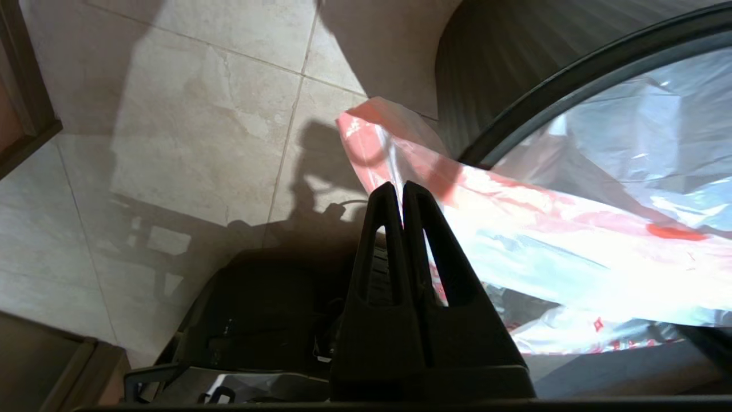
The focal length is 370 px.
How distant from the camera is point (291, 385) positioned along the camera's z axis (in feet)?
1.41

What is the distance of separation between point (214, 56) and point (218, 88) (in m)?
0.04

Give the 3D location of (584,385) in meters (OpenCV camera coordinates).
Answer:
(0.598, 0.477, 1.003)

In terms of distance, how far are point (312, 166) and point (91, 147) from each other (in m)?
0.32

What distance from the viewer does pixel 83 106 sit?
0.48 meters

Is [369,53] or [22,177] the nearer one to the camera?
[369,53]

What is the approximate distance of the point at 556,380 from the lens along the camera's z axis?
3.240 ft

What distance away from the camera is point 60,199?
0.59m

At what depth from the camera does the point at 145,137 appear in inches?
19.78

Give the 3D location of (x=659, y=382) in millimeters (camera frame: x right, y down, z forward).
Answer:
(767, 448, 957)

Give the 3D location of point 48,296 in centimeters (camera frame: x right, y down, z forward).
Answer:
(-68.3, 18.3, 79.1)

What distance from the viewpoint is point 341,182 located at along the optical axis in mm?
537

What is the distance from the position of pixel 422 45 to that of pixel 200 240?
1.587ft

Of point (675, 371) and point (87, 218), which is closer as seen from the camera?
point (87, 218)

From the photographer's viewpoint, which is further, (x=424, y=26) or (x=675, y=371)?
(x=675, y=371)

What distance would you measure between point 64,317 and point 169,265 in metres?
0.39

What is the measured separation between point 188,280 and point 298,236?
0.902 feet

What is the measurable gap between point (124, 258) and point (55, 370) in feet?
1.42

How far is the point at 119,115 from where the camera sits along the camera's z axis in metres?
0.48

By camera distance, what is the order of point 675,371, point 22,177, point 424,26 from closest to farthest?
point 424,26
point 22,177
point 675,371

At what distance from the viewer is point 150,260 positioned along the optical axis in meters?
0.69

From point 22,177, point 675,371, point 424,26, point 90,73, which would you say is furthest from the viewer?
point 675,371

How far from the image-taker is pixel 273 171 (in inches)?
20.85
